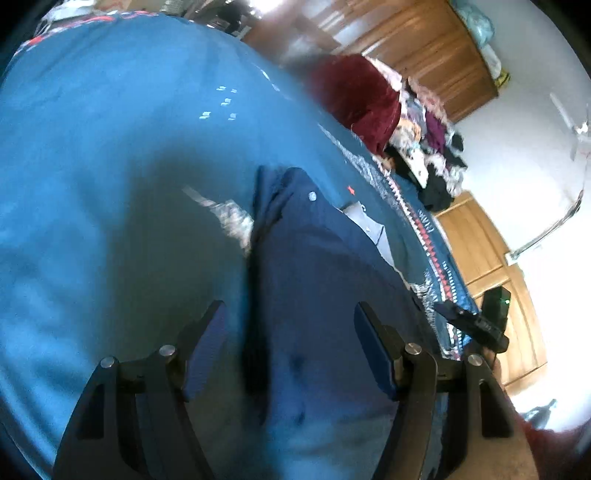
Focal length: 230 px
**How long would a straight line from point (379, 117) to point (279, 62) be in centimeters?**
77.2 centimetres

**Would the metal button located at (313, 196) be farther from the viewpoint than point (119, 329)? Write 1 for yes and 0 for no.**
1

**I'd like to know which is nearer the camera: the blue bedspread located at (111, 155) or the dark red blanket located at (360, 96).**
The blue bedspread

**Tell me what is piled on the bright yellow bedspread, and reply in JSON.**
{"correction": "The bedspread is blue, not yellow.", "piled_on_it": "a heap of mixed clothes and fabric"}

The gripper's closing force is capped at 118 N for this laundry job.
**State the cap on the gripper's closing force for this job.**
The closing force is capped at 118 N.

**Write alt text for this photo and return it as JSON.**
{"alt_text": "Black gripper fingers reaching over a folded navy garment on a patterned blue bed cover, with a pile of clothes behind."}

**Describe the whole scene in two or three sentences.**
A wide-angle view looks across a bed with a patterned blue cover, where a folded dark navy garment lies between two black gripper fingers. A heap of mixed clothes, including a dark red piece, sits farther back. Wooden panelled furniture and a pale wall are visible beyond the bed.

